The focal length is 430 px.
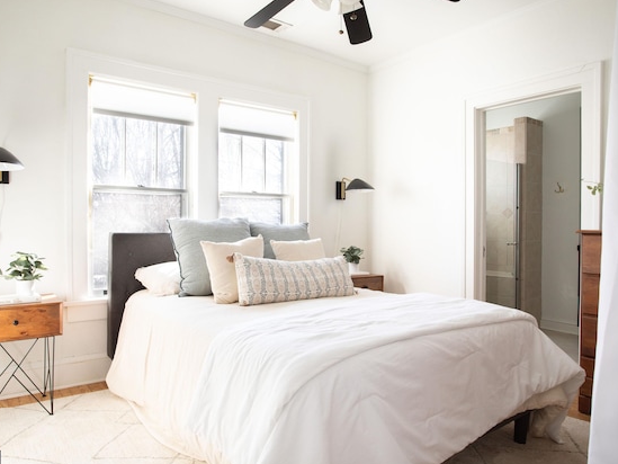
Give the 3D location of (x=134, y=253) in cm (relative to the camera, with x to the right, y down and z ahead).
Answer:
(-126, 16, 306)

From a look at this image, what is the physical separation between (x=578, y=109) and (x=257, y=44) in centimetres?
348

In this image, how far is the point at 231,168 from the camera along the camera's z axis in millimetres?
3878

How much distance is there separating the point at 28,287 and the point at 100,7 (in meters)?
2.05

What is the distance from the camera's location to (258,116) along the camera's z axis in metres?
4.01

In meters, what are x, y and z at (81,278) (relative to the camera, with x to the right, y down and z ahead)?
(-1.63, 0.33, 3.01)

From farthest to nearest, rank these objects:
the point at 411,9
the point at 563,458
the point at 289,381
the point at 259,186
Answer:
the point at 259,186 > the point at 411,9 > the point at 563,458 > the point at 289,381

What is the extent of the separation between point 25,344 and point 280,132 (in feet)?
8.98

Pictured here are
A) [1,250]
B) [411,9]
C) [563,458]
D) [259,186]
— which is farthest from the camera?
[259,186]

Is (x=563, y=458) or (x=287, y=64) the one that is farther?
(x=287, y=64)

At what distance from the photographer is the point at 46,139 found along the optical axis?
113 inches

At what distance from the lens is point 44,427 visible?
234cm

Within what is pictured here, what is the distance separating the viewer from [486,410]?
71.0 inches

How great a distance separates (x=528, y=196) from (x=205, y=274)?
377 cm

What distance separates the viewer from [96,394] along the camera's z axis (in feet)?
9.31

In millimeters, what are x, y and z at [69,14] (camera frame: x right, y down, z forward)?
(-1679, -1525, 2951)

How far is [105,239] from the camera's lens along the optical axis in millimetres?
3212

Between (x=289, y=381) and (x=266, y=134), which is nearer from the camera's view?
(x=289, y=381)

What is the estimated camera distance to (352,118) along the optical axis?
4.66 m

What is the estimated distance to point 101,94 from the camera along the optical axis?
3.18m

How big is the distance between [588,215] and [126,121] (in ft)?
11.4

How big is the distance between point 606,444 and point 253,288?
222cm

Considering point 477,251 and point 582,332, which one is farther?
point 477,251
